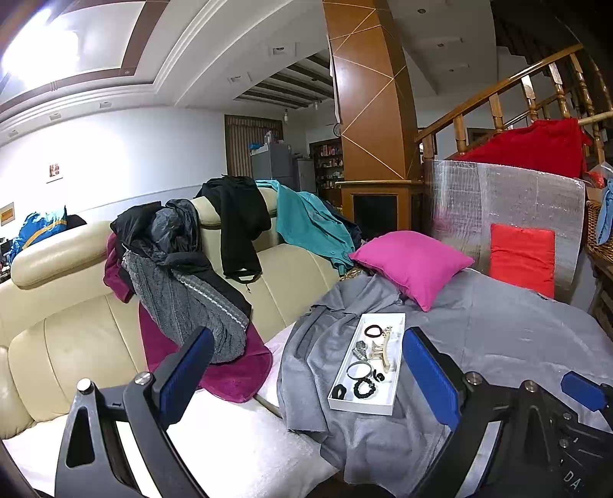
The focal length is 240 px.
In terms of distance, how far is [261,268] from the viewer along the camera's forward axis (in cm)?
76.6

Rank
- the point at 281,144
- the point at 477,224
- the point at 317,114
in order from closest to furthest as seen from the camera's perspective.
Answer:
the point at 477,224 < the point at 281,144 < the point at 317,114

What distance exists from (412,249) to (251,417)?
2.503 feet

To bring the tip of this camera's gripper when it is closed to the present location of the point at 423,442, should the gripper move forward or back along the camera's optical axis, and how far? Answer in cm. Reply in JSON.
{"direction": "forward", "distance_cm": 17.7}

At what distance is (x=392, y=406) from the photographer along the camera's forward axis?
39.0cm

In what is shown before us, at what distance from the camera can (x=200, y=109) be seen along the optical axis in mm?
3454

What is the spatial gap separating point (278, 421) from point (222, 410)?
13.4 centimetres

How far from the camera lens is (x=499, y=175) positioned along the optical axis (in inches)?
33.31

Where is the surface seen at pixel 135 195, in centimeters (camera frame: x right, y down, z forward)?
(-277.4, -110.3, 299.4)

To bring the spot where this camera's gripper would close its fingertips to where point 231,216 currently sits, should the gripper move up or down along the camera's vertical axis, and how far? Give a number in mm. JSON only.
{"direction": "up", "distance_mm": 187}

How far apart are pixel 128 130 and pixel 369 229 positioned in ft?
13.35

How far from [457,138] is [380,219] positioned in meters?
0.69

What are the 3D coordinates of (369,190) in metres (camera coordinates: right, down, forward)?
(0.346, -0.396, 1.206)

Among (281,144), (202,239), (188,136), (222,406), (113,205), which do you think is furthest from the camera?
(281,144)

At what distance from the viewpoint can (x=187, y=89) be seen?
259.9 cm

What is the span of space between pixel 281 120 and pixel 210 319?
556.5 centimetres

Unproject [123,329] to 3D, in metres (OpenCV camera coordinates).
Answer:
(-0.532, 0.192, 0.513)

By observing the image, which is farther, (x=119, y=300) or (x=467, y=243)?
(x=467, y=243)

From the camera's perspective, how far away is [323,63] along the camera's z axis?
2.52 meters

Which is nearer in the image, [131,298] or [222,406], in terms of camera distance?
[222,406]

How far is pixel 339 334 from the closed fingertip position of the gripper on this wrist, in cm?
60.3

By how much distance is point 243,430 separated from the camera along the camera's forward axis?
0.40 m

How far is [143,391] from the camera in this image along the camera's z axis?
0.06 meters

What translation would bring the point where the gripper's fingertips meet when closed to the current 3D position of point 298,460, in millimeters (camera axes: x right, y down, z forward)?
(-14, 356, 215)

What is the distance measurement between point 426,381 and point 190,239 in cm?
71.4

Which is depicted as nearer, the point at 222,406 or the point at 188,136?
the point at 222,406

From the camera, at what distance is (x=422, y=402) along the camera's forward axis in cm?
40.0
